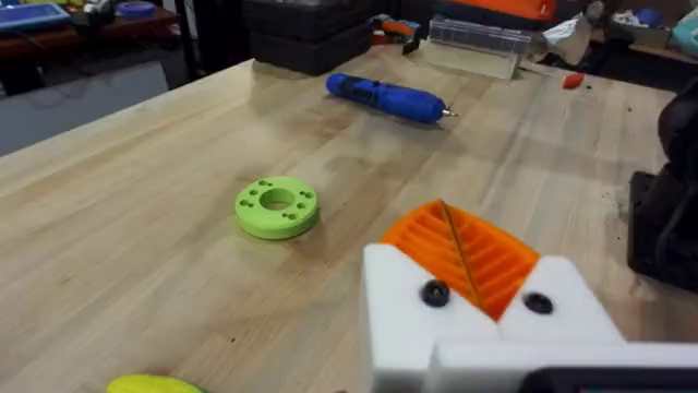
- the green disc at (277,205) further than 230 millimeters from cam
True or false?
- True.
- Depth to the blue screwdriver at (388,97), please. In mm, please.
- Around 626 millimeters.
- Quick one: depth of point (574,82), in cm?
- Point (574,82) sits about 77.8 centimeters away.
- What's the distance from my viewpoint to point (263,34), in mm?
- 765 millimeters, roughly.
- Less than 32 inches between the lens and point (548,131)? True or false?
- True.
